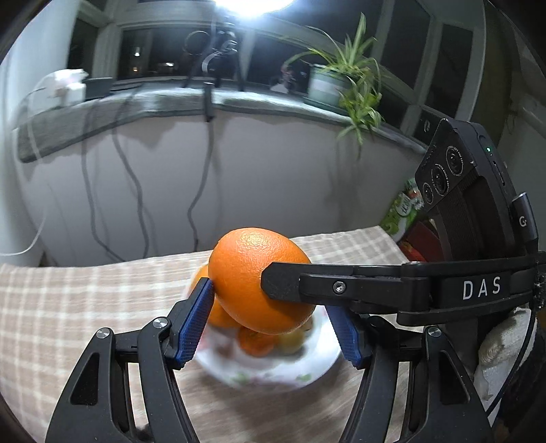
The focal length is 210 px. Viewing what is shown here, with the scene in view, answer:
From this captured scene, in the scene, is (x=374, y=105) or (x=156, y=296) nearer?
(x=156, y=296)

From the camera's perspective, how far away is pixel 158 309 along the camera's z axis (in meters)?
0.203

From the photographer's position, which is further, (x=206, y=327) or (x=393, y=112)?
(x=393, y=112)

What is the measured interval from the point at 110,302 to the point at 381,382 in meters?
0.269

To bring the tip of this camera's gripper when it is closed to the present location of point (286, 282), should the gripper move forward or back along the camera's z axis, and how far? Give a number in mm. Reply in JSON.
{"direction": "back", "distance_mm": 37}

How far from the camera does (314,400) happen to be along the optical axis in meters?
0.157

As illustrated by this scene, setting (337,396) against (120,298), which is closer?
(337,396)

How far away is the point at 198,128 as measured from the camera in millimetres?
327

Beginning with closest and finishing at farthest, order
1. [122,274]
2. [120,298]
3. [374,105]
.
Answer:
1. [120,298]
2. [122,274]
3. [374,105]

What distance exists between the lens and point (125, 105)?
0.233 m

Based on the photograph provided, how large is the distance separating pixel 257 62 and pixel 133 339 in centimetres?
118.2

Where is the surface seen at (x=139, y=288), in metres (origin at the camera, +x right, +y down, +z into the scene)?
(-0.159, 0.076, 0.215)

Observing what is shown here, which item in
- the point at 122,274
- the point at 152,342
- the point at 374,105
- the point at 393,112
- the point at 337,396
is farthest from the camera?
the point at 393,112

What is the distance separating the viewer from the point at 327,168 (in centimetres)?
50.5

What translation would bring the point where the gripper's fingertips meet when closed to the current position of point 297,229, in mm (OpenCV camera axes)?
(86, -25, 490)

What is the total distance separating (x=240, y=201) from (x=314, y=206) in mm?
220

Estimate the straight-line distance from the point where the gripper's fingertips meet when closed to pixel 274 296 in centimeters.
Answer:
3.4

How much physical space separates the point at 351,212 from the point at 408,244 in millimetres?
317

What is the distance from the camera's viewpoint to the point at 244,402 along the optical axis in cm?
14.9

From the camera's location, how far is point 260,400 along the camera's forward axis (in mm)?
153

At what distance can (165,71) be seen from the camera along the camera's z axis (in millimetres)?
736

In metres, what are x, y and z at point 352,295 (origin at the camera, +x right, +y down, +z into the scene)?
(0.031, 0.026, 0.071)

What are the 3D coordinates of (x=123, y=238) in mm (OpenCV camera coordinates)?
(-338, 28, 401)

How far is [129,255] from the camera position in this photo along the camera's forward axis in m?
0.436

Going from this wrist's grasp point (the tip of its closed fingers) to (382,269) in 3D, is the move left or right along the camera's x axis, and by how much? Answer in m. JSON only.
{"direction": "right", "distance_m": 0.042}

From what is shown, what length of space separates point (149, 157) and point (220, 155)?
0.137 meters

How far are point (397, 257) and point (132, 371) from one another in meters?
0.464
